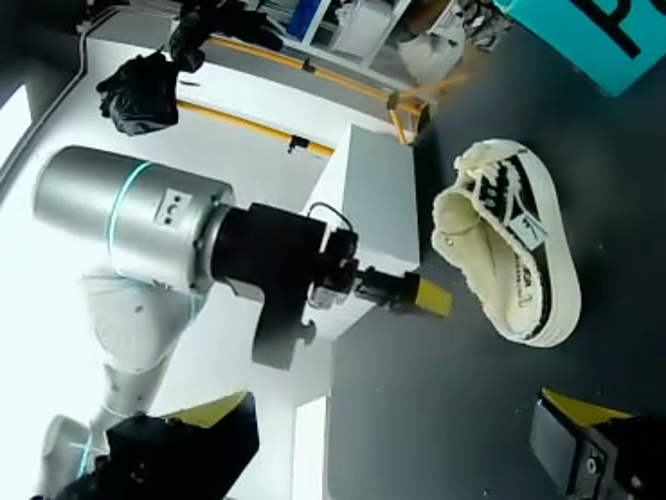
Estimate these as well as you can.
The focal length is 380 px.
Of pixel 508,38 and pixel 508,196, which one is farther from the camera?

Pixel 508,38 is the more distant one.

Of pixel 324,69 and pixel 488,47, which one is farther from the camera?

Pixel 324,69 is the more distant one.

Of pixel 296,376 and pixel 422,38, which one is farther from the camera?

Pixel 422,38 is the more distant one.

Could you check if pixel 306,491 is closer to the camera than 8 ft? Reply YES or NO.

YES

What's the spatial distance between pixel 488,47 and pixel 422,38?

Estimated: 2.2 ft.

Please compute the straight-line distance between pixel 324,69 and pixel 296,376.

Just about 5.9 ft.

